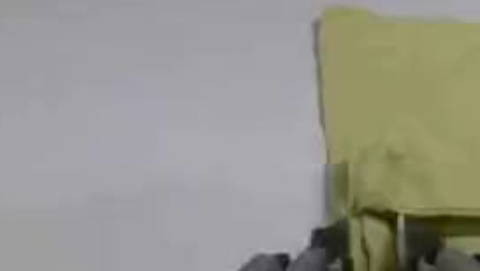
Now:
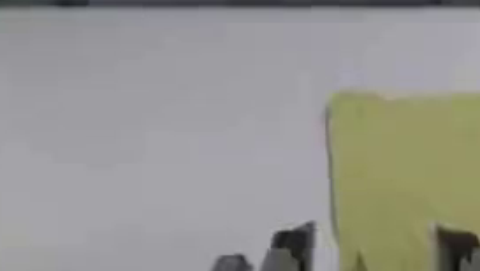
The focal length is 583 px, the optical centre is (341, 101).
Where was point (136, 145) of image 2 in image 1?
[42, 102]
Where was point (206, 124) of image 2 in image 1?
[147, 82]
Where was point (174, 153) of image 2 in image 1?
[94, 119]
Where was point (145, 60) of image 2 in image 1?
out of view
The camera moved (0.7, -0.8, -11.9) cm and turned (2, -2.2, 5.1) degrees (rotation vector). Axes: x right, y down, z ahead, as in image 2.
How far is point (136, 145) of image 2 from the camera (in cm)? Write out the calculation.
Match in image 1: (42, 102)
Lens distortion: small
Corrected for the turn = (42, 102) rotated by (-2, 2.2, -5.1) degrees = (71, 147)
Disparity in x = 71 - 136 = -65 px
Pixels from centre = 71 - 341 = -270 px
Depth = (focal length * move right - pixels from centre * move ahead) / disparity = (583 * 0.7 - (-270) * (-11.9)) / (-65) = (408.1 - 3213) / (-65) = -2804.9 / (-65) = 43.2 cm
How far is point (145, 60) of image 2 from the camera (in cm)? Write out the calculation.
Match in image 1: out of view, so can't triangulate
Depth: about 56.8 cm
